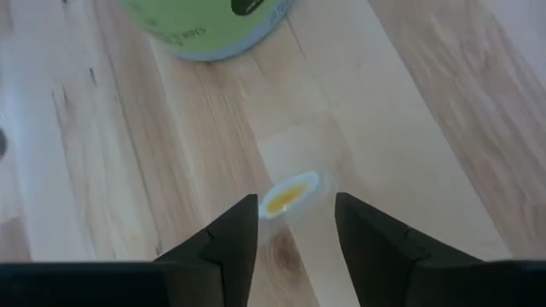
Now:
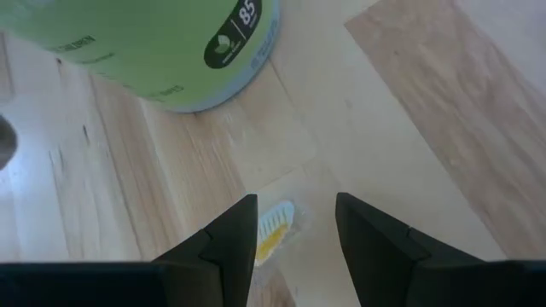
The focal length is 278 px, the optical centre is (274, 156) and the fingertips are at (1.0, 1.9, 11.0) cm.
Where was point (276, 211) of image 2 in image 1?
[286, 172]
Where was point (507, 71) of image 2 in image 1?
[504, 45]
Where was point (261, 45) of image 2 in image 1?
[281, 0]
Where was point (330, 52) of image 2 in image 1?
[346, 15]
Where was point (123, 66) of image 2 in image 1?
out of view
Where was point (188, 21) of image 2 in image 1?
out of view
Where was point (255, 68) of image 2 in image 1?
[273, 23]
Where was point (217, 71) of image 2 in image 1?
[239, 18]
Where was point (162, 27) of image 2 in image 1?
out of view
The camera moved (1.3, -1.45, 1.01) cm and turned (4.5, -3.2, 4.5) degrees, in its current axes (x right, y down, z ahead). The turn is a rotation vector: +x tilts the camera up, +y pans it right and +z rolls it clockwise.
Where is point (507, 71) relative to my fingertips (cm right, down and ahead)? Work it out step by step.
In image 1: (504, 45)
Lens distortion: small
With the camera's turn undone = (504, 45) rotated by (-4.5, 3.2, -4.5) degrees = (515, 47)
Disparity in y = 47 - 71 = -24 px
Pixels from centre = 47 - 156 = -109 px
Depth = (focal length * move down - pixels from centre * move ahead) / disparity = (278 * (-1.45) - (-109) * 1.01) / (-24) = (-403.1 - (-110.09)) / (-24) = -293.01 / (-24) = 12.2 cm
Right of the camera ~ 10.4 cm
Down from the camera ~ -3.8 cm
Offset = (right, down, depth) - fingertips = (10.4, -3.8, 12.2) - (1.0, 1.9, 11.0) = (9.4, -5.7, 1.2) cm
Between the fingers? no
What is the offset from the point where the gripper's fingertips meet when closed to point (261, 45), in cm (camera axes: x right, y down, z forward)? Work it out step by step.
In image 1: (281, 0)
Lens distortion: small
With the camera's turn undone = (281, 0) rotated by (-4.5, 3.2, -4.5) degrees = (285, 27)
Disparity in x = 285 - 261 = 24 px
Pixels from centre = 285 - 274 = 11 px
Depth = (focal length * move right - pixels from centre * move ahead) / disparity = (278 * 1.3 - 11 * 1.01) / 24 = (361.4 - 11.11) / 24 = 350.29 / 24 = 14.6 cm
Right of the camera = (x - centre x) * depth / focal length = (261 - 274) * 14.6 / 278 = -0.7 cm
Down from the camera = (y - centre y) * depth / focal length = (45 - 156) * 14.6 / 278 = -5.8 cm
Offset = (right, down, depth) - fingertips = (-0.7, -5.8, 14.6) - (1.0, 1.9, 11.0) = (-1.7, -7.7, 3.6) cm
Between the fingers? no
